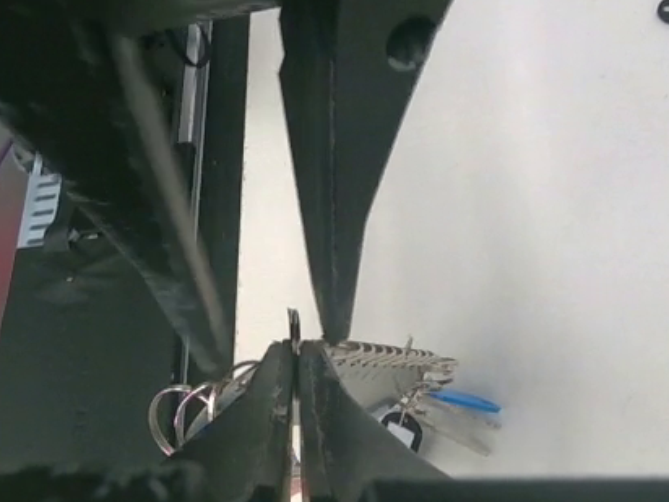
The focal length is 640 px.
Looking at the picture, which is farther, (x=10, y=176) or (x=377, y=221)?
(x=10, y=176)

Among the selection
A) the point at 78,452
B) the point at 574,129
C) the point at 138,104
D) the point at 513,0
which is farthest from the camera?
the point at 513,0

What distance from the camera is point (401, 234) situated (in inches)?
15.03

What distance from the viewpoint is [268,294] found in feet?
1.254

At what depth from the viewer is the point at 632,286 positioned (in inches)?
13.48

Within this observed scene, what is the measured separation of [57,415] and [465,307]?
0.252m

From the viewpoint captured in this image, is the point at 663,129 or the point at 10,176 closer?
the point at 663,129

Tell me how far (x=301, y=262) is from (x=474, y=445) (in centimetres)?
14.6

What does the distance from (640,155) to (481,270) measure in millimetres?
113

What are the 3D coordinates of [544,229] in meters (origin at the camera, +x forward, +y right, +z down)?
(0.365, 0.118, -0.011)

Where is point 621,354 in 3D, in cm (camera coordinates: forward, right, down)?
(32.9, 14.7, 5.4)

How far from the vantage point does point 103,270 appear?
1.338 ft

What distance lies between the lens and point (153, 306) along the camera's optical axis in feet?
1.282

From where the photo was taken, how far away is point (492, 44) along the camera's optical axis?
1.392ft

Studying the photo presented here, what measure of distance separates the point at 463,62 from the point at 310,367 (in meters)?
0.341

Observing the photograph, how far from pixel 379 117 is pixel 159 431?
29.6 centimetres

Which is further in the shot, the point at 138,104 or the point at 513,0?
the point at 513,0

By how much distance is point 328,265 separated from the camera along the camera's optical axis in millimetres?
132

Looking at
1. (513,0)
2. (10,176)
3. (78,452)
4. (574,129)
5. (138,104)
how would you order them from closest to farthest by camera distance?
(138,104) → (78,452) → (574,129) → (513,0) → (10,176)

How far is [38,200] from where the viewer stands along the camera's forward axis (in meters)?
0.446

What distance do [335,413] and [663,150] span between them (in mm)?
338

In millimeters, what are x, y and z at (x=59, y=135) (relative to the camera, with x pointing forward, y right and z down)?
(92, -41, -17)

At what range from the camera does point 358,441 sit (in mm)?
89
